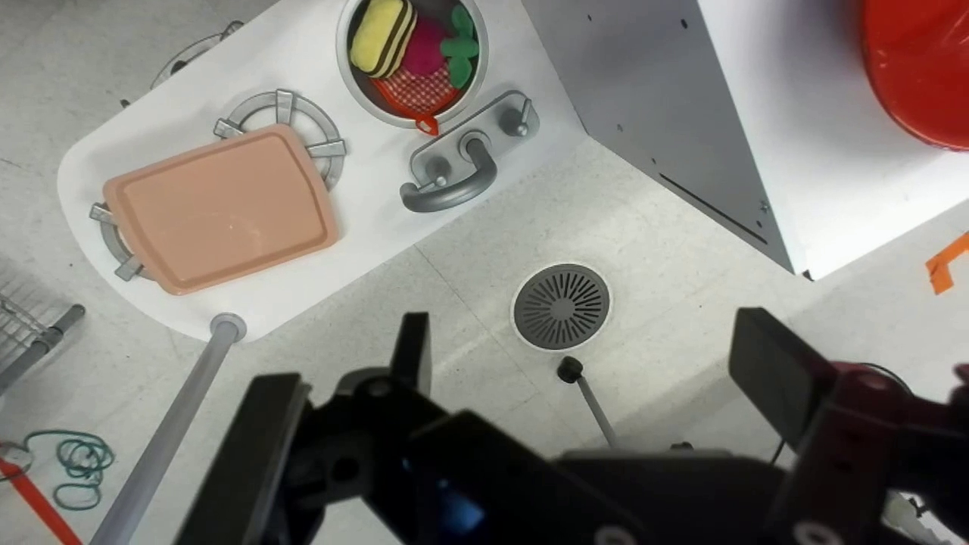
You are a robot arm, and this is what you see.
- width across the pink tray: 15.1 centimetres
- the red checked cloth vs the round floor drain farther: the round floor drain
- viewer distance to the pink tray: 62.0 centimetres
- max dimension of the pink tray: 22.8 centimetres
